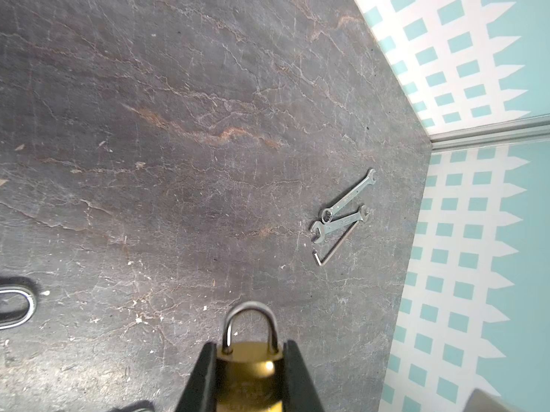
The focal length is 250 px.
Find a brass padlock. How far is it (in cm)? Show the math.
Position in the image: (250, 361)
Edges: (216, 363), (283, 363)
Apparent size = 283 − 216 = 67 px
True size ≈ 2.2 cm
Depth = focal length × true size / apparent size = 250 × 2.2 / 67 = 8.2 cm
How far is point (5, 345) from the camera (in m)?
0.168
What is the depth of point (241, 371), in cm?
7.7
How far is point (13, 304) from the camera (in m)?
0.170
